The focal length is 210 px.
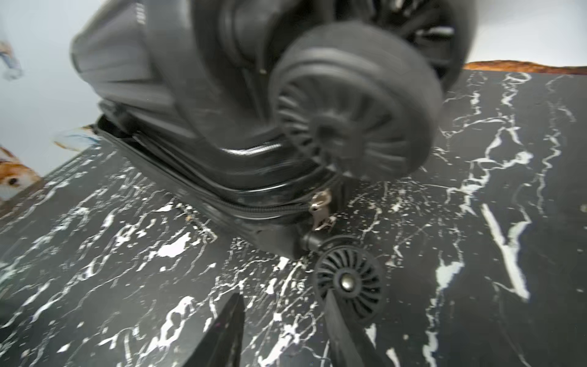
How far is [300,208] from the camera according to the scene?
12.7 cm

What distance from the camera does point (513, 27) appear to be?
326 millimetres

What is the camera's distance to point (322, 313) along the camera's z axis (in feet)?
0.578

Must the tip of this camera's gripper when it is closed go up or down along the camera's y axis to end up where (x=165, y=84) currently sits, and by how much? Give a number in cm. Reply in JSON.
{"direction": "up", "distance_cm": 9.3}

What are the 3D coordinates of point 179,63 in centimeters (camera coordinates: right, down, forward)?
(-3.8, -4.0, 7.3)

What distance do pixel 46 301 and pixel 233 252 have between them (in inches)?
9.54

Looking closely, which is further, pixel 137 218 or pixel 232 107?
pixel 137 218

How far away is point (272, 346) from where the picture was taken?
16.9 cm

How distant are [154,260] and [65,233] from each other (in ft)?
0.654

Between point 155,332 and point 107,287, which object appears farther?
point 107,287

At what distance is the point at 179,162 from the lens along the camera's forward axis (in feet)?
0.555

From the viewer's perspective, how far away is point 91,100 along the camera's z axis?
20.00 inches

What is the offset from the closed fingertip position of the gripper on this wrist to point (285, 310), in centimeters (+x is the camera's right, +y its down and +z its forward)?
(-0.1, 5.3, 8.8)

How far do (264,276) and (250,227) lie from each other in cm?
7.8

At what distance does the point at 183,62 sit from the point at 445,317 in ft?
0.728

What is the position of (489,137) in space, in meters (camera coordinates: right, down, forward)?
(0.248, -0.054, 0.249)

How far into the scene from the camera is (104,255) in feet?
0.902

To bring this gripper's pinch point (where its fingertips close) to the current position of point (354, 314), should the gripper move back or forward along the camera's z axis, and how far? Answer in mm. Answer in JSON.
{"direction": "back", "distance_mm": 19}

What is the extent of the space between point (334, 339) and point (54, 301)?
0.348m

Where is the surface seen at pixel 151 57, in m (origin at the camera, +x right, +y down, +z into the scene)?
(-0.055, -0.049, 0.084)

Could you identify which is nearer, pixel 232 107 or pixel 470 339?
pixel 232 107

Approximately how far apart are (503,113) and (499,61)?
0.164 metres

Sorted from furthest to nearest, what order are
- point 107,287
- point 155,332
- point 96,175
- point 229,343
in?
1. point 96,175
2. point 107,287
3. point 155,332
4. point 229,343

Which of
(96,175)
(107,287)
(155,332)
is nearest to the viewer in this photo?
(155,332)

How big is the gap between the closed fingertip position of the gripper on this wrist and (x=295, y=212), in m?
0.049

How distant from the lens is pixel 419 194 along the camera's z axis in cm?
22.3

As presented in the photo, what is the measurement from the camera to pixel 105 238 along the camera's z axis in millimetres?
294
